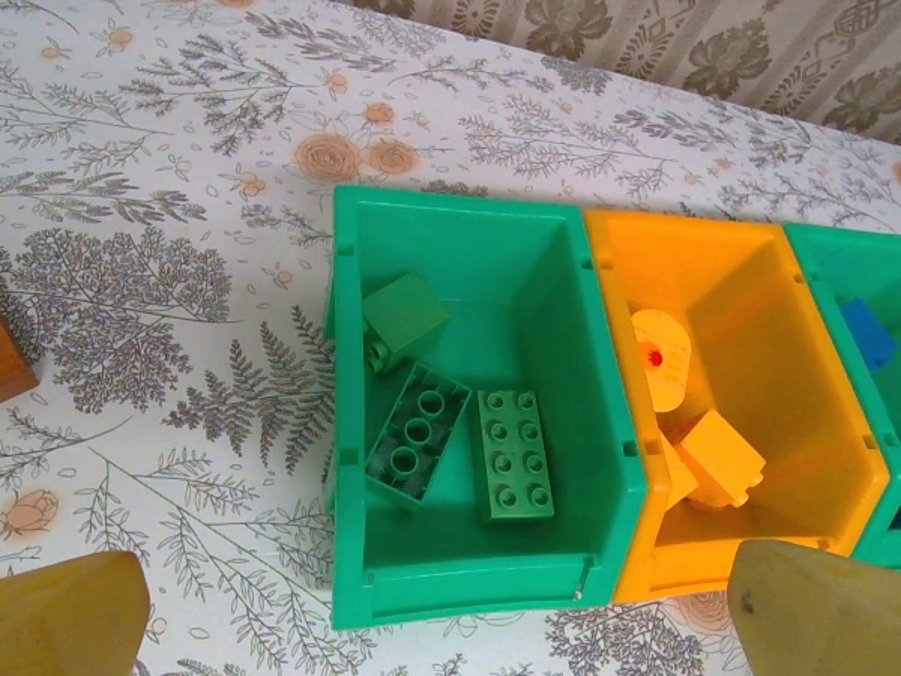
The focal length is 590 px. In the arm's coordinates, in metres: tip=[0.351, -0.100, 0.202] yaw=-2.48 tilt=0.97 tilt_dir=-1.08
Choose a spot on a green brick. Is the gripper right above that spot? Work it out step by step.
Green brick: at (431, 401)
Going straight down, the gripper lands at: (332, 639)
Offset right in the image ≈ 0.040 m
Offset up in the image ≈ 0.107 m
Image right, in the arm's axes = (cos(yaw), sin(yaw)) = (cos(-2.48), sin(-2.48)) = (-0.789, -0.614)
Image up, in the arm's axes = (-sin(yaw), cos(yaw)) = (0.614, -0.789)
Move = offset right × image right + offset up × image up = 0.040 × (-0.789, -0.614) + 0.107 × (0.614, -0.789) = (0.034, -0.109) m
New position = tip + move = (0.351, -0.100) + (0.034, -0.109) = (0.385, -0.209) m
Distance to move = √(0.034² + (-0.109)²) = 0.114 m
Lined up (within 0.02 m)? 0.114 ≥ 0.02, so no
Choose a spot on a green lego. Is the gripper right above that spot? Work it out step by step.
Green lego: at (515, 484)
Going straight down, the gripper lands at: (332, 639)
Offset right in the image ≈ 0.080 m
Offset up in the image ≈ 0.066 m
Image right, in the arm's axes = (cos(yaw), sin(yaw)) = (cos(-2.48), sin(-2.48)) = (-0.789, -0.614)
Image up, in the arm's axes = (-sin(yaw), cos(yaw)) = (0.614, -0.789)
Move = offset right × image right + offset up × image up = 0.080 × (-0.789, -0.614) + 0.066 × (0.614, -0.789) = (-0.023, -0.101) m
New position = tip + move = (0.351, -0.100) + (-0.023, -0.101) = (0.328, -0.201) m
Distance to move = √((-0.023)² + (-0.101)²) = 0.104 m
Lined up (within 0.02 m)? 0.104 ≥ 0.02, so no
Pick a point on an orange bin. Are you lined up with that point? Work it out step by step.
Orange bin: at (766, 364)
Going straight down, the gripper lands at: (332, 639)
Offset right in the image ≈ 0.217 m
Offset up in the image ≈ 0.130 m
Image right, in the arm's axes = (cos(yaw), sin(yaw)) = (cos(-2.48), sin(-2.48)) = (-0.789, -0.614)
Image up, in the arm's axes = (-sin(yaw), cos(yaw)) = (0.614, -0.789)
Move = offset right × image right + offset up × image up = 0.217 × (-0.789, -0.614) + 0.130 × (0.614, -0.789) = (-0.091, -0.236) m
New position = tip + move = (0.351, -0.100) + (-0.091, -0.236) = (0.260, -0.336) m
Distance to move = √((-0.091)² + (-0.236)²) = 0.253 m
Lined up (within 0.02 m)? 0.253 ≥ 0.02, so no
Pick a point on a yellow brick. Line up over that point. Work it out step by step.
Yellow brick: at (726, 466)
Going straight down, the gripper lands at: (332, 639)
Offset right in the image ≈ 0.187 m
Offset up in the image ≈ 0.076 m
Image right, in the arm's axes = (cos(yaw), sin(yaw)) = (cos(-2.48), sin(-2.48)) = (-0.789, -0.614)
Image up, in the arm's axes = (-sin(yaw), cos(yaw)) = (0.614, -0.789)
Move = offset right × image right + offset up × image up = 0.187 × (-0.789, -0.614) + 0.076 × (0.614, -0.789) = (-0.101, -0.175) m
New position = tip + move = (0.351, -0.100) + (-0.101, -0.175) = (0.250, -0.275) m
Distance to move = √((-0.101)² + (-0.175)²) = 0.202 m
Lined up before the move (within 0.02 m)? 0.202 ≥ 0.02, so no
